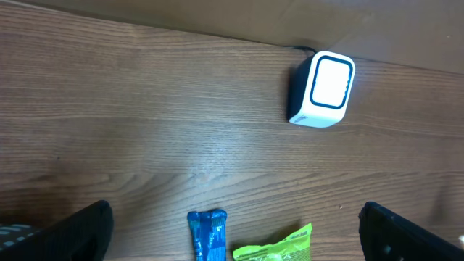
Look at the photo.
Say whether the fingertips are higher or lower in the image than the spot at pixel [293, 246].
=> higher
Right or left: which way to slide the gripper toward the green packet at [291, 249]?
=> right
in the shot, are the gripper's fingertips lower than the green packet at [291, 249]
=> no
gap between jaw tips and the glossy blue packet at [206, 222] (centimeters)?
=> 29.7
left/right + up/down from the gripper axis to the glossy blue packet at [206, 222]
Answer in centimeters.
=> left by 4.2 and down by 21.8
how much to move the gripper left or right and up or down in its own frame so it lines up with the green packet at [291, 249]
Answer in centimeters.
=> right by 9.5 and down by 27.7
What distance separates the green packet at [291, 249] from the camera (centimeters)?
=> 39.0
